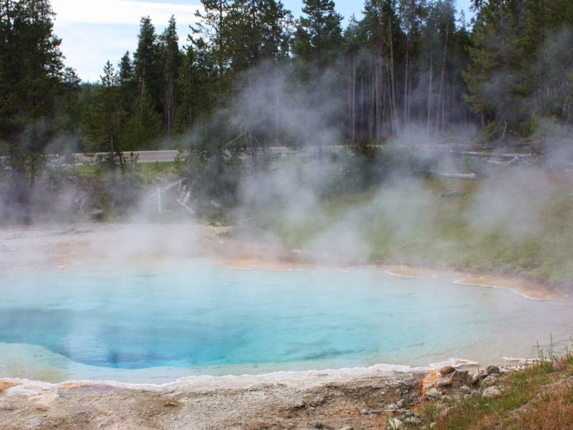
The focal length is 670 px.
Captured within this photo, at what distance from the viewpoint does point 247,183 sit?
23.9 meters

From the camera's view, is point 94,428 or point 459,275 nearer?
point 94,428

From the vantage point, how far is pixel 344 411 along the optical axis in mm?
6971

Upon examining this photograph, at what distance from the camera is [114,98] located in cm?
2487

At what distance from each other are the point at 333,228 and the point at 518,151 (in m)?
11.7

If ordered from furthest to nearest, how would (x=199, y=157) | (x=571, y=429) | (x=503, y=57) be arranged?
(x=503, y=57)
(x=199, y=157)
(x=571, y=429)

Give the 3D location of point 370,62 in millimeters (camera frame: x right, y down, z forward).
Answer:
(5368, -9775, 43218)

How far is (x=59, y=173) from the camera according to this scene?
2475 centimetres

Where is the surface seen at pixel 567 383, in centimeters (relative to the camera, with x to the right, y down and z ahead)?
(267, 161, 652)

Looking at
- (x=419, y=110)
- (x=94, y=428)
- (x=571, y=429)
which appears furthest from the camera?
(x=419, y=110)

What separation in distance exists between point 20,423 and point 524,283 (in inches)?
422

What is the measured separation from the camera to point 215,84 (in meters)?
24.2

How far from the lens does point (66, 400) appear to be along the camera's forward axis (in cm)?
731

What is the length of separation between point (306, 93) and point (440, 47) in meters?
17.8

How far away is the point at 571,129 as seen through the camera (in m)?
25.6

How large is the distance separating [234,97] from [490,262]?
11.6m

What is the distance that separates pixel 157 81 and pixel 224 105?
2295 centimetres

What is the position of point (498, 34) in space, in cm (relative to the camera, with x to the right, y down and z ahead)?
(951, -811, 3056)

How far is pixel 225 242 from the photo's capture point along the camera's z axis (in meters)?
19.2

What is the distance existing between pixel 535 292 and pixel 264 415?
326 inches

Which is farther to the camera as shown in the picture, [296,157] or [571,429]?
[296,157]

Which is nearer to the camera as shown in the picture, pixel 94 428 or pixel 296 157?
pixel 94 428

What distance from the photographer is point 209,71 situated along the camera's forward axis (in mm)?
25356
